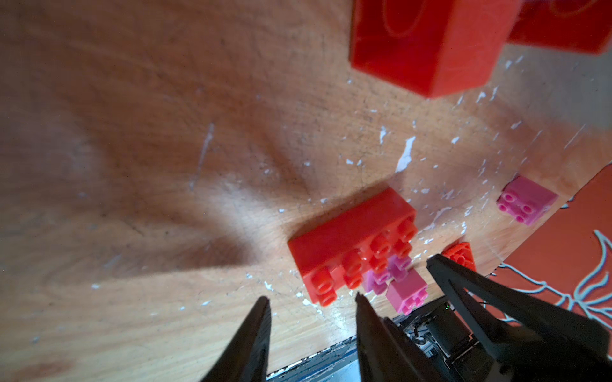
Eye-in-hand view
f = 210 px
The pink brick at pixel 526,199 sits 9 inches from the gripper's fingertips.
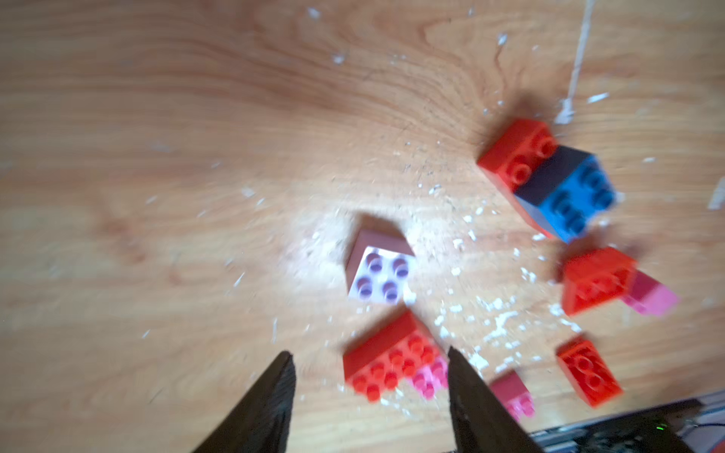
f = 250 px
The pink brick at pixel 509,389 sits 9 inches from the gripper's fingertips.
